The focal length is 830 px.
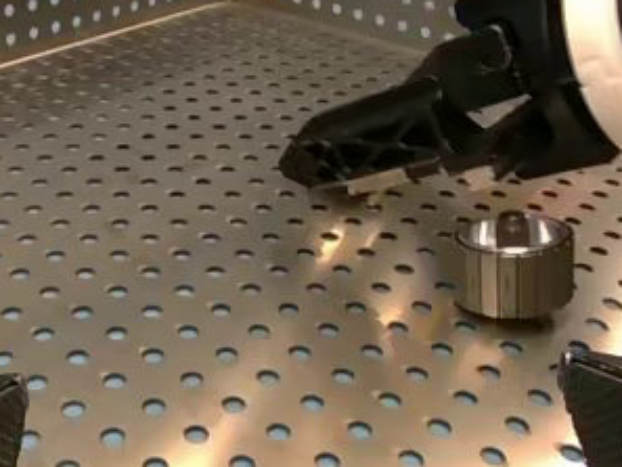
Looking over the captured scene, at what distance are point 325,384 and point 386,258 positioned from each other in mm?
71

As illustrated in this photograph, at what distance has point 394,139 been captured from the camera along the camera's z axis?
283mm

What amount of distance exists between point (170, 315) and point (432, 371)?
0.081 metres

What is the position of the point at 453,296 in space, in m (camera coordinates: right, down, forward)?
(0.046, 0.021, 0.278)

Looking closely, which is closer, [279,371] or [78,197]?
[279,371]

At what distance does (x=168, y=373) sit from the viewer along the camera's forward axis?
0.233 m

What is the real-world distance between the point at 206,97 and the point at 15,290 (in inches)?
6.81

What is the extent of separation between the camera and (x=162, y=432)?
214mm

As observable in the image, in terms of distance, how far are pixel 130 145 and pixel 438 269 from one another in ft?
0.472

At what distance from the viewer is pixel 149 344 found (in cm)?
24.3

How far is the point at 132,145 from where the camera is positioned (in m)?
0.351

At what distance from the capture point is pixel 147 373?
0.760ft

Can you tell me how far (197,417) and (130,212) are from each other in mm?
109

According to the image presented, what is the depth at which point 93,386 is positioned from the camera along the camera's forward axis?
8.85 inches

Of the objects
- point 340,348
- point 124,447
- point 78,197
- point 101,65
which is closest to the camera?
point 124,447

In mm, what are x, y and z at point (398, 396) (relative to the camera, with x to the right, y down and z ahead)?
(24, 46, 235)

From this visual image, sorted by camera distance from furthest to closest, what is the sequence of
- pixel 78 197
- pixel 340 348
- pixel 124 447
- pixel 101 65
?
pixel 101 65, pixel 78 197, pixel 340 348, pixel 124 447

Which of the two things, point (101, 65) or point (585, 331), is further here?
point (101, 65)

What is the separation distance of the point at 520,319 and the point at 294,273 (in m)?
0.075

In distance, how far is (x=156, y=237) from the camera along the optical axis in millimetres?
293

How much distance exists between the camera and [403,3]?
0.464 m

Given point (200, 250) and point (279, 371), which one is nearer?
point (279, 371)

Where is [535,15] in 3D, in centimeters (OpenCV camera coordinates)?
(6.1, -6.0, 23.9)
